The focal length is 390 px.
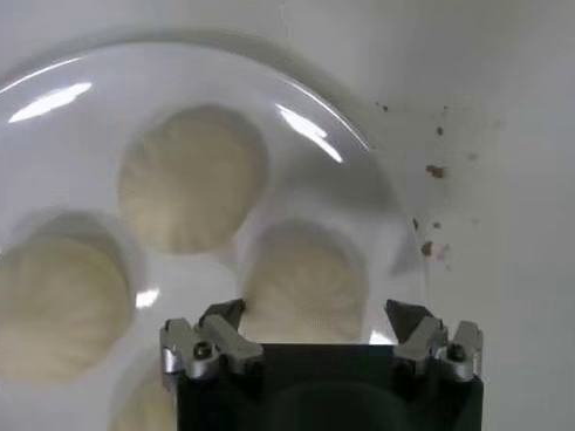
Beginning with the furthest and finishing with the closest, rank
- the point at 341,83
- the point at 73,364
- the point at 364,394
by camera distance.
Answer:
the point at 341,83
the point at 73,364
the point at 364,394

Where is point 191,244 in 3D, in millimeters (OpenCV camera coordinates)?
(-57, 17, 233)

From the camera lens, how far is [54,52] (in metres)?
0.245

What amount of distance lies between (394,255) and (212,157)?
0.131 metres

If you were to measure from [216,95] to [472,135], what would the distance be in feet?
0.613

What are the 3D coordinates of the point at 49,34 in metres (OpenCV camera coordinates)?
(-0.148, -0.112, 0.245)

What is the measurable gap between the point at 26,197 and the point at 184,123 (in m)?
0.102

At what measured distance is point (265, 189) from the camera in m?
0.254

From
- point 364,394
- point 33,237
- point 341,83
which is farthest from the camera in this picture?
point 341,83

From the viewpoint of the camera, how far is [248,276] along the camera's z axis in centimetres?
24.8

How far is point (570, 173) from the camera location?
296 mm

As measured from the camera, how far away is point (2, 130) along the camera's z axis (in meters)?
0.221

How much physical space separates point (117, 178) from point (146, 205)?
3.0cm

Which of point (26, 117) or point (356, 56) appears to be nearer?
point (26, 117)

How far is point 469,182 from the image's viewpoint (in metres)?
0.283

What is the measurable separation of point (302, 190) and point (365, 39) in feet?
0.388

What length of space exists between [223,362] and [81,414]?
0.495 feet

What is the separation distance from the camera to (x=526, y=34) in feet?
0.951

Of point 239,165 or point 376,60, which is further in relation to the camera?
point 376,60

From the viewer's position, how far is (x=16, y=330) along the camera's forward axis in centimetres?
20.4

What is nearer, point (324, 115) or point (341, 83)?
point (324, 115)

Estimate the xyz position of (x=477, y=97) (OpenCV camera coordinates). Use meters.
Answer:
(0.141, -0.087, 0.285)

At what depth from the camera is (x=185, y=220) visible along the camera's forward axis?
0.230m
